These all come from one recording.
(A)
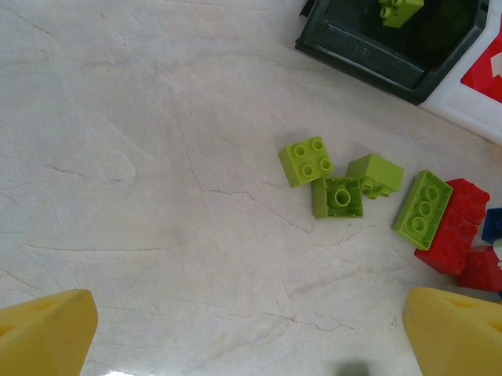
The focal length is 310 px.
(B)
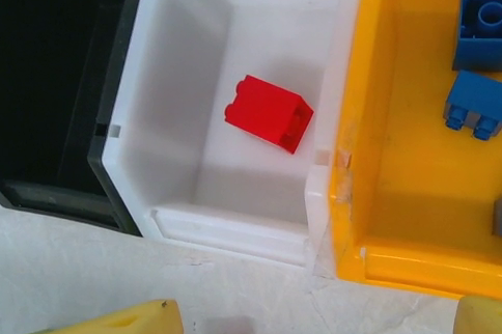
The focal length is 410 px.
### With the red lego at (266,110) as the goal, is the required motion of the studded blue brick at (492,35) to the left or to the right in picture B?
left

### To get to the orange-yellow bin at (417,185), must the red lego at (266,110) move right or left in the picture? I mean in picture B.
right

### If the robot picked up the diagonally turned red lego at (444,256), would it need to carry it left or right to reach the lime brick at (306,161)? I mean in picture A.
left

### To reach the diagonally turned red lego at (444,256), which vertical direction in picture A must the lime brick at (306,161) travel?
down

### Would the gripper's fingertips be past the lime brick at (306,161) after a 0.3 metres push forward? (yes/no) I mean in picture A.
yes

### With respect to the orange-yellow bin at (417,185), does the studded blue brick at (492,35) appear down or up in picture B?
up

